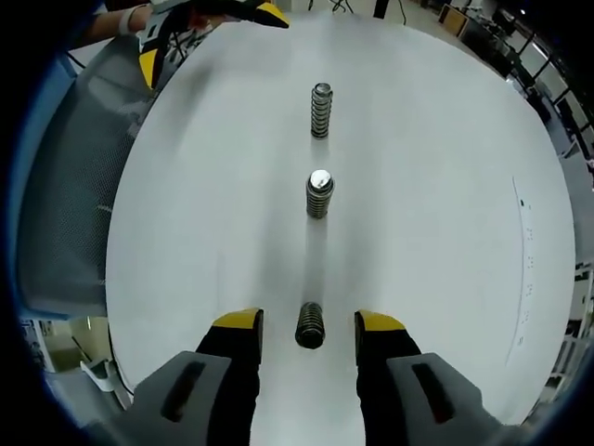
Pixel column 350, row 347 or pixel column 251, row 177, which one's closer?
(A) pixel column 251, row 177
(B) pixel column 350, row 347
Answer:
(B) pixel column 350, row 347
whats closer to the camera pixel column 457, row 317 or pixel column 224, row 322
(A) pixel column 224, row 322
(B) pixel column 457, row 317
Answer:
(A) pixel column 224, row 322
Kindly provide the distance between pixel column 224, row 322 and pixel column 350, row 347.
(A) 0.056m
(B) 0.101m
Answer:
(B) 0.101m
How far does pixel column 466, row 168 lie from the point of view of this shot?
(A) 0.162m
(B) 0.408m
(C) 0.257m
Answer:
(A) 0.162m
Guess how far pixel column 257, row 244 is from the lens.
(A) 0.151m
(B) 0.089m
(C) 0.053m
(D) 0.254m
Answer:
(A) 0.151m
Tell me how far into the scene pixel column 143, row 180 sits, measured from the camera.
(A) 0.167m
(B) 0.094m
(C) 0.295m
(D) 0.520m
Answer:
(A) 0.167m
